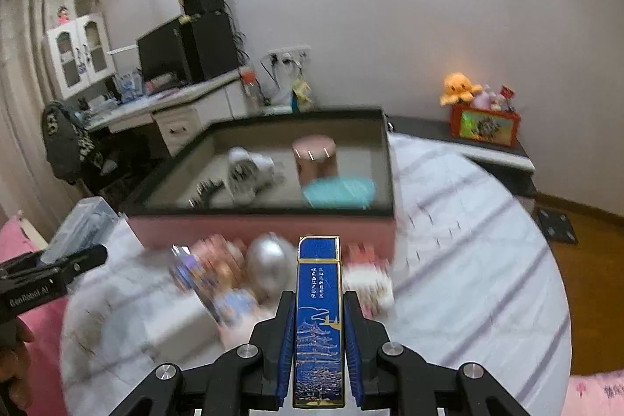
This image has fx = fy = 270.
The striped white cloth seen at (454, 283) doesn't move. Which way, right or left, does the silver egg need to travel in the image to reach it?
Right.
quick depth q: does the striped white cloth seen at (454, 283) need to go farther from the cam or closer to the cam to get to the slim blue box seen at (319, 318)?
Closer.
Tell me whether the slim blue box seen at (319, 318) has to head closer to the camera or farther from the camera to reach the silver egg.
Farther.
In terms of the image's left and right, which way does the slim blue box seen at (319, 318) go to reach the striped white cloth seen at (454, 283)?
Right.
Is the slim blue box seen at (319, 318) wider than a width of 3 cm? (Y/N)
N.
